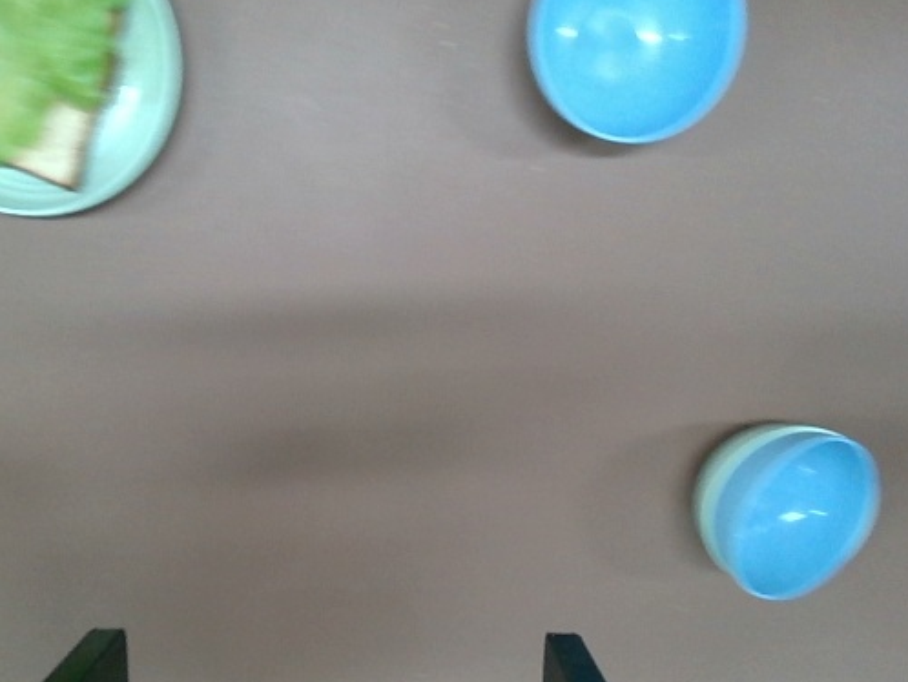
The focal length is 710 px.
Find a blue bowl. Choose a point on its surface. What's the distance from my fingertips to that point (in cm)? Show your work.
Where the fingertips would meet: at (338, 649), depth ≈ 16.4 cm
Blue bowl: at (639, 17), depth ≈ 47.6 cm
Forward = object depth − fingertip depth = 47.6 − 16.4 = 31.2 cm
Right of the fingertips ≈ 18.4 cm
Down from the fingertips ≈ -31.0 cm
Straight-line distance = √(forward² + right² + down²) = √(31.2² + 18.4² + (-31.0)²) = 47.7 cm
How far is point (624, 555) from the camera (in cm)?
59.6
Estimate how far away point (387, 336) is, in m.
0.528
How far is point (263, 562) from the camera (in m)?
0.571
